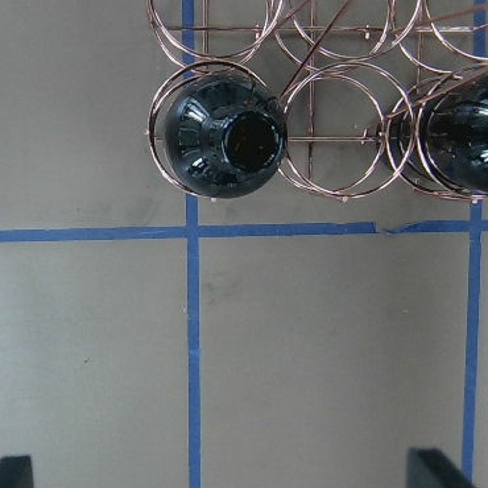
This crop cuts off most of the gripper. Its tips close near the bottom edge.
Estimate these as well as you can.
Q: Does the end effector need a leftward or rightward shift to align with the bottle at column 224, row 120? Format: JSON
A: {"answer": "right"}
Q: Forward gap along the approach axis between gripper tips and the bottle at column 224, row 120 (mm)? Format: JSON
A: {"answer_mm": 103}
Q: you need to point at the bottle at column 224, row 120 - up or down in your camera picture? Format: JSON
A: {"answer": "up"}
